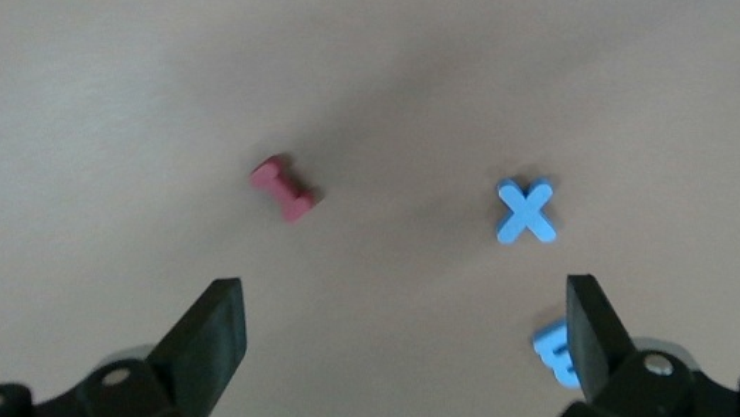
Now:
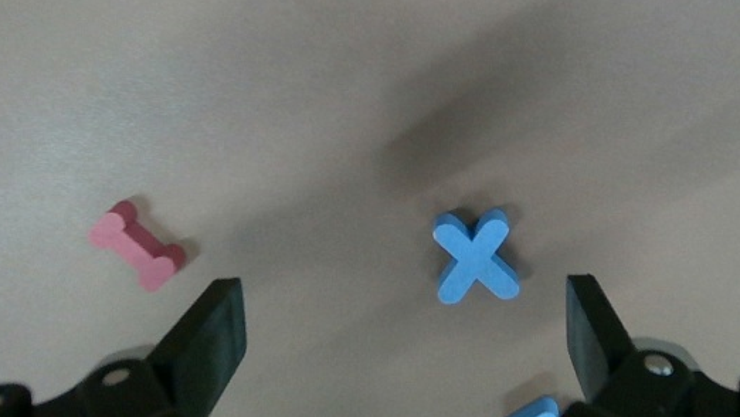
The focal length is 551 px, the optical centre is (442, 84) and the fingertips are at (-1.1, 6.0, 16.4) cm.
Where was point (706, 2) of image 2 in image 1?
[702, 41]
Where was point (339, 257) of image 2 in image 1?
[427, 204]
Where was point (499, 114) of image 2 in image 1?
[551, 111]
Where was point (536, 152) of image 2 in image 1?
[575, 139]
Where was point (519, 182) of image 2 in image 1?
[562, 160]
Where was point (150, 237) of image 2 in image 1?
[294, 183]
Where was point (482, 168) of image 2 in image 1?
[535, 147]
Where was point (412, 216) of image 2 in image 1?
[482, 178]
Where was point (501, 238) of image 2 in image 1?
[546, 198]
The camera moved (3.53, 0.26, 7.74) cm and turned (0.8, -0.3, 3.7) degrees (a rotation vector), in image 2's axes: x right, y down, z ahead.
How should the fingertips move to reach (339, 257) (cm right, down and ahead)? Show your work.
Same point in image 1: (427, 204)
Lens distortion: small
Corrected for the turn = (427, 204) rotated by (-0.8, 0.3, -3.7) degrees = (438, 213)
Shift in x = 438 − 339 = 99 px
Pixels from centre = 438 − 442 = -4 px
Depth = (focal length × move right − pixels from centre × move ahead) ÷ shift = (551 × 3.53 − (-4) × 7.74) ÷ 99 = (1945.03 − (-30.96)) ÷ 99 = 1975.99 ÷ 99 = 20.0 cm
Right of the camera = (x − centre x) × depth ÷ focal length = (339 − 442) × 20.0 ÷ 551 = -3.7 cm
Down from the camera = (y − centre y) × depth ÷ focal length = (257 − 84) × 20.0 ÷ 551 = 6.3 cm
Offset = (right, down, depth) − fingertips = (-3.7, 6.3, 20.0) − (-1.1, 6.0, 16.4) = (-2.6, 0.3, 3.6) cm
Between the fingers? no
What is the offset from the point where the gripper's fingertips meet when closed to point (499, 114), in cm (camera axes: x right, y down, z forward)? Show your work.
Same point in image 1: (551, 111)
Lens distortion: small
Corrected for the turn = (551, 111) rotated by (-0.8, 0.3, -3.7) degrees = (556, 112)
Shift in x = 556 − 499 = 57 px
Pixels from centre = 556 − 442 = 114 px
Depth = (focal length × move right − pixels from centre × move ahead) ÷ shift = (551 × 3.53 − 114 × 7.74) ÷ 57 = (1945.03 − 882.36) ÷ 57 = 1062.67 ÷ 57 = 18.6 cm
Right of the camera = (x − centre x) × depth ÷ focal length = (499 − 442) × 18.6 ÷ 551 = 1.9 cm
Down from the camera = (y − centre y) × depth ÷ focal length = (114 − 84) × 18.6 ÷ 551 = 1.0 cm
Offset = (right, down, depth) − fingertips = (1.9, 1.0, 18.6) − (-1.1, 6.0, 16.4) = (3.0, -5.0, 2.2) cm
Between the fingers? no
